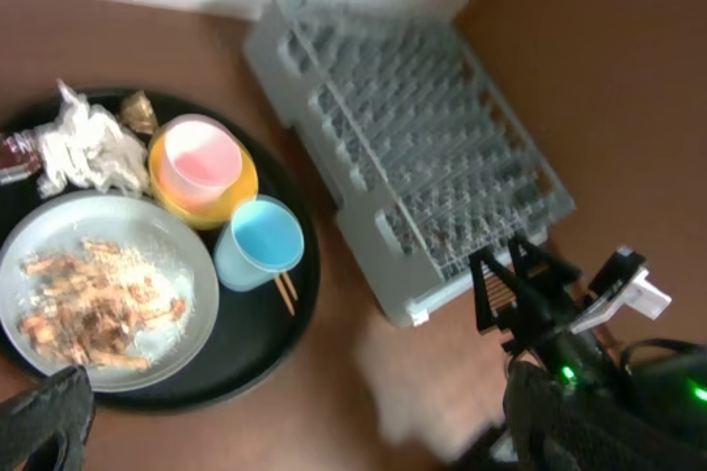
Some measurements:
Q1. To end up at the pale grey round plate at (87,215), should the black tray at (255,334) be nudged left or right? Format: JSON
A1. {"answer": "left"}

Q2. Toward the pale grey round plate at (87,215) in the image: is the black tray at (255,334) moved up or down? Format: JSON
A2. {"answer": "up"}

